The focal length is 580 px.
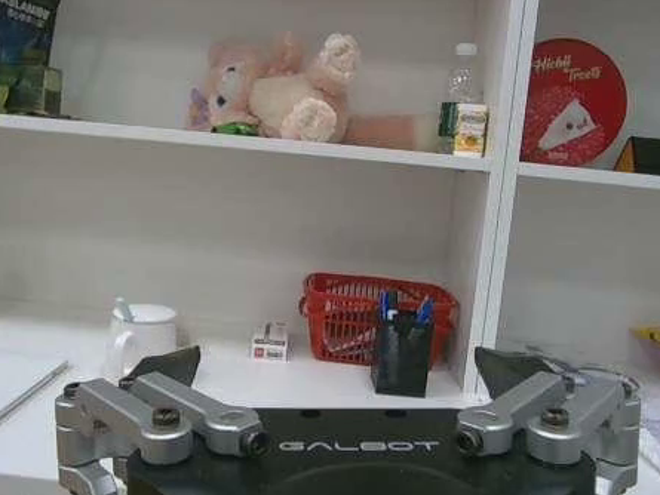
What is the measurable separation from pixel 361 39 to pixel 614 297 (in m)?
0.669

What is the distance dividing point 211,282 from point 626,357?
0.794 meters

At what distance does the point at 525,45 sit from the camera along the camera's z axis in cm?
80.1

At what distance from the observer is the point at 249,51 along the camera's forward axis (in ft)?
3.286

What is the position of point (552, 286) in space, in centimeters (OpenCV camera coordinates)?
(41.4, 7.2, 109.5)

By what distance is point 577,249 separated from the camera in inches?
42.66

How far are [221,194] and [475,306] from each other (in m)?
0.501

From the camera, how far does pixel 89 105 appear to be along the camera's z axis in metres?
1.052

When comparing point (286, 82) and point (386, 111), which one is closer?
point (286, 82)

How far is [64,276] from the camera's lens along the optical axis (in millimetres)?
1100

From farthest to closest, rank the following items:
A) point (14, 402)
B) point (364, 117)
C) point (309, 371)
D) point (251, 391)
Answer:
1. point (364, 117)
2. point (309, 371)
3. point (251, 391)
4. point (14, 402)

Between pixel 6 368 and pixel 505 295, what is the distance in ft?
2.724

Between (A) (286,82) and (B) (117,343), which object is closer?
(B) (117,343)

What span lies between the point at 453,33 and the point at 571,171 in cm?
36.2

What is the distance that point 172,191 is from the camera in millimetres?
1073

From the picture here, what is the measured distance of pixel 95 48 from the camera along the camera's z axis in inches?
40.81

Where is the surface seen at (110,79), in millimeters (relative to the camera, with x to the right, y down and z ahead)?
(-405, -312, 1045)

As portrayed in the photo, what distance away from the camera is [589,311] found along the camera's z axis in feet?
3.609

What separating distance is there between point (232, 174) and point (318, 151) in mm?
298

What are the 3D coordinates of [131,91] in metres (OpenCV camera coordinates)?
(-0.367, -0.290, 1.047)

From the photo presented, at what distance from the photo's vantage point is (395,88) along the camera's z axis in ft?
3.414

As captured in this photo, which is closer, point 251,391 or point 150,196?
point 251,391

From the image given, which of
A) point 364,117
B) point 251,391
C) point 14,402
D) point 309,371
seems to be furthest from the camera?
point 364,117
